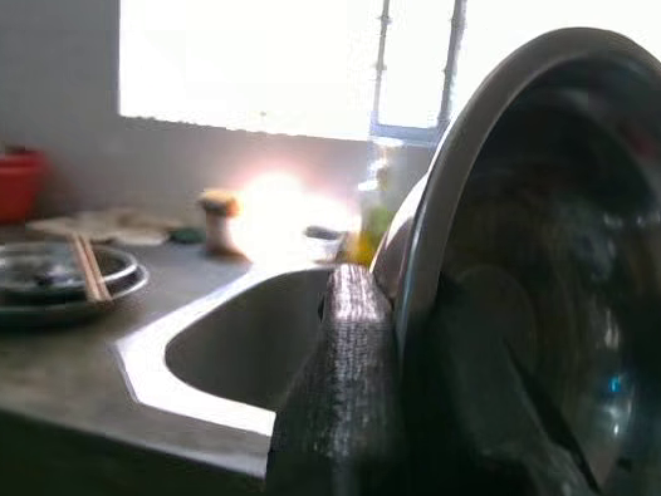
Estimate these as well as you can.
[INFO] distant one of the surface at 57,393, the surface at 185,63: the surface at 185,63
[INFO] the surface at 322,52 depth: 88.5 centimeters
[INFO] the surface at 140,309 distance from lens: 54.7 centimeters
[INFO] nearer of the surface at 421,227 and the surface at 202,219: the surface at 421,227
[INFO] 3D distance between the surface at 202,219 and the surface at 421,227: 84.0 centimeters
